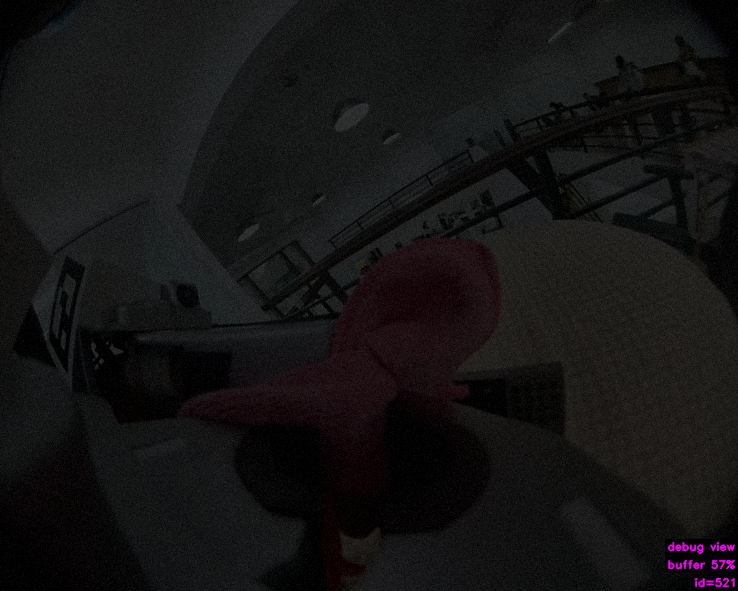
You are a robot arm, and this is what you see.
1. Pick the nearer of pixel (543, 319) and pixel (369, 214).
pixel (543, 319)
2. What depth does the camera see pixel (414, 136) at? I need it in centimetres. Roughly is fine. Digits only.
446
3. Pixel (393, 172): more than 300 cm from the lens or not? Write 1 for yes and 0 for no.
1
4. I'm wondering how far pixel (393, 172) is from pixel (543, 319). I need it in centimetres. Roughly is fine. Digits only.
619
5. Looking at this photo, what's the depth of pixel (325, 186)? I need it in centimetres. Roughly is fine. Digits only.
545
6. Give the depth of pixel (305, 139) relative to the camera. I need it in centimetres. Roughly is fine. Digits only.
350
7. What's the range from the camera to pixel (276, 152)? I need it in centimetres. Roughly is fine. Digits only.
325
